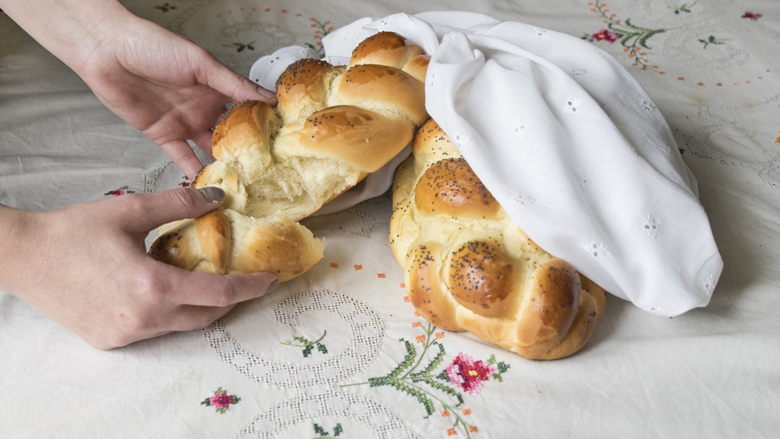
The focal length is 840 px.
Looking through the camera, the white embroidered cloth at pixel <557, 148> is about 23in away.
